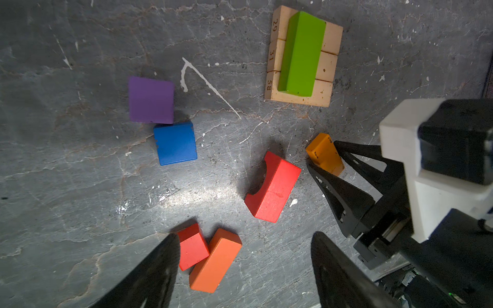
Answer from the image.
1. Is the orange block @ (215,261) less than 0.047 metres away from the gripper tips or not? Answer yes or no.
No
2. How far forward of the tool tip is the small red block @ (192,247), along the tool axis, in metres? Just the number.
0.049
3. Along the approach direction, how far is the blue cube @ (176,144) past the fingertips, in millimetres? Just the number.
66
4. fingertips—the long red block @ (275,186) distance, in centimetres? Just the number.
8.4
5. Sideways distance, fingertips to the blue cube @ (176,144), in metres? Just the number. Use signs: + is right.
-0.055
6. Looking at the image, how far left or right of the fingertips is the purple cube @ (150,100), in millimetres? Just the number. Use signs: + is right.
-68
